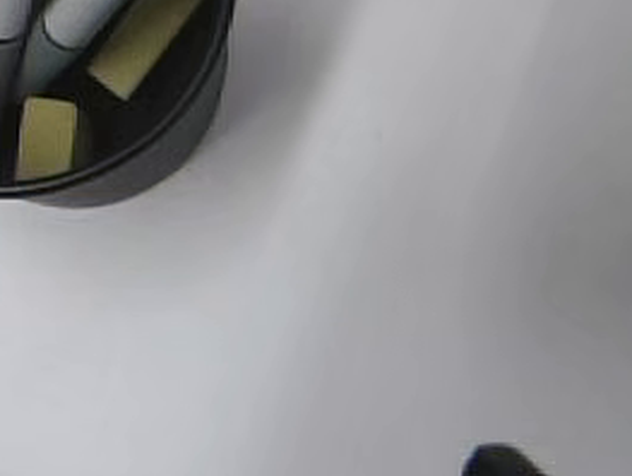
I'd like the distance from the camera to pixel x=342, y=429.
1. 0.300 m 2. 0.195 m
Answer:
1. 0.300 m
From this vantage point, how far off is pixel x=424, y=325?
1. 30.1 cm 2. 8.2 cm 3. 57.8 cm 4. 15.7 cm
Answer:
1. 30.1 cm
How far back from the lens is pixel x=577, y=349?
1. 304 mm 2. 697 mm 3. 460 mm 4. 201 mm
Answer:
1. 304 mm
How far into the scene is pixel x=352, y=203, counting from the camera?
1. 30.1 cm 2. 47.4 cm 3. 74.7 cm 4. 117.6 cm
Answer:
1. 30.1 cm
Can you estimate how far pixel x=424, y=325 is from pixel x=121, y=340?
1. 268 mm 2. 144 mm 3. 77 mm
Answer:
3. 77 mm
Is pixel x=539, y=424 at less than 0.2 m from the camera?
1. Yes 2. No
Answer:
2. No
